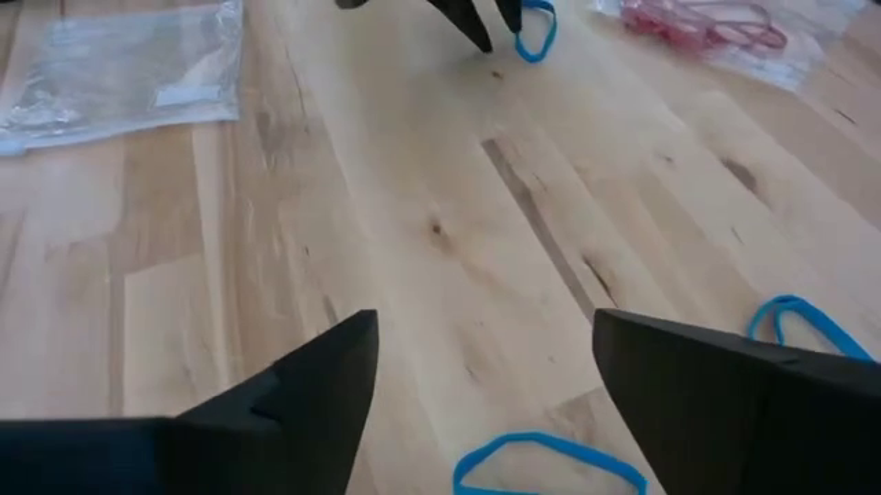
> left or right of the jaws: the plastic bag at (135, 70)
Left
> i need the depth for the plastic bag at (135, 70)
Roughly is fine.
Approx. 340 mm
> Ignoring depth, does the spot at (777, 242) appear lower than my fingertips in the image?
No
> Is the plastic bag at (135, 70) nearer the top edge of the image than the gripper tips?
Yes
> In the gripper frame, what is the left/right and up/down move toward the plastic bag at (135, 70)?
Left: 248 mm and up: 66 mm
